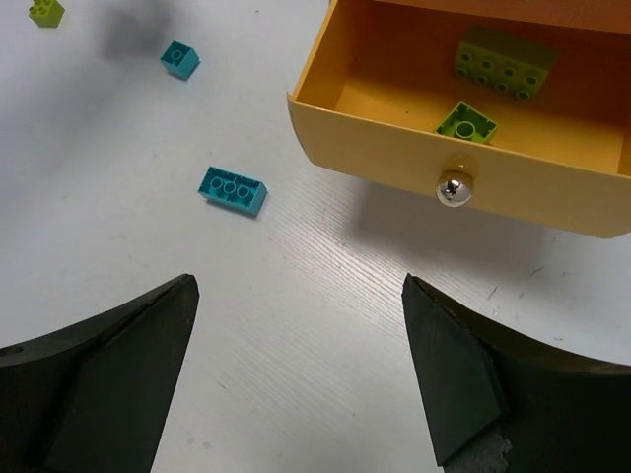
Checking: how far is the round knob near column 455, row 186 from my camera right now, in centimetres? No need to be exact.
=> 23
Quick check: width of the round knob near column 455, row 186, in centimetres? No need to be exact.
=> 2
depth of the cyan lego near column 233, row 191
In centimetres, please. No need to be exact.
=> 40
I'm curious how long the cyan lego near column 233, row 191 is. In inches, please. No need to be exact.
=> 3
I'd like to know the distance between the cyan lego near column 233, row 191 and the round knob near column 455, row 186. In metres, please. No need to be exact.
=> 0.24
